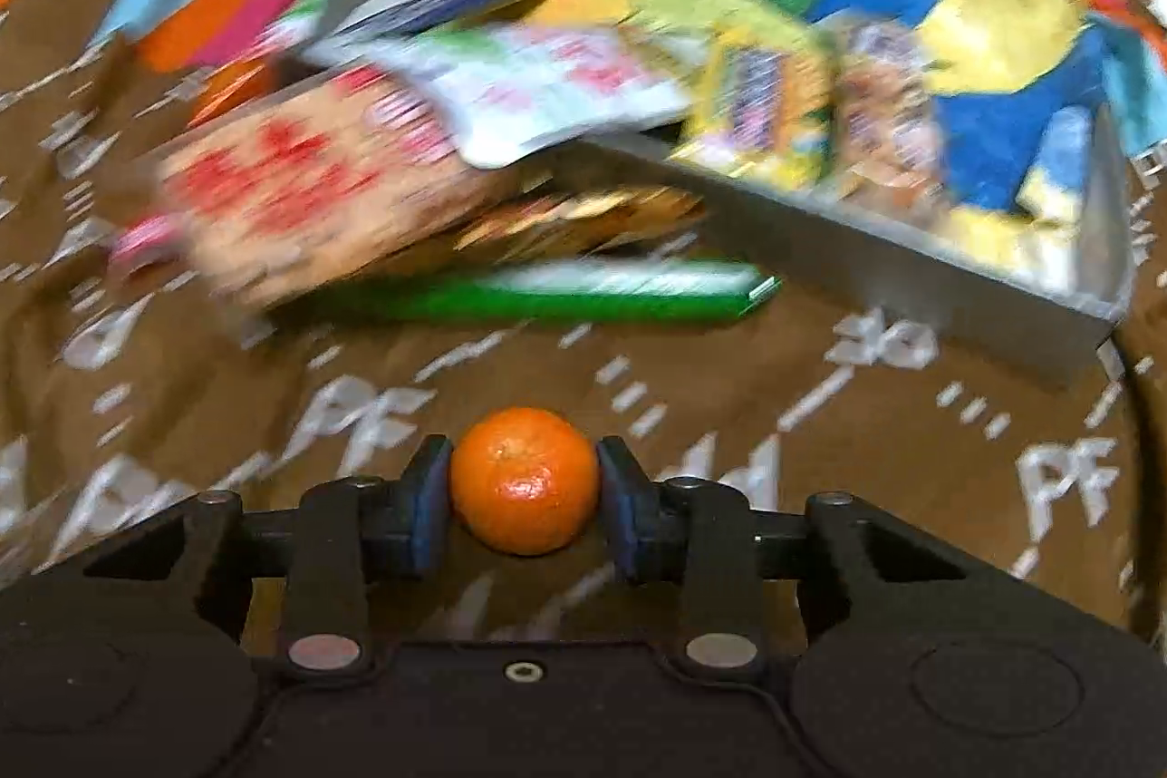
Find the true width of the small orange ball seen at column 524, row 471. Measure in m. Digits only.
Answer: 0.029
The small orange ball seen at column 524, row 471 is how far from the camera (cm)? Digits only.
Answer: 12.2
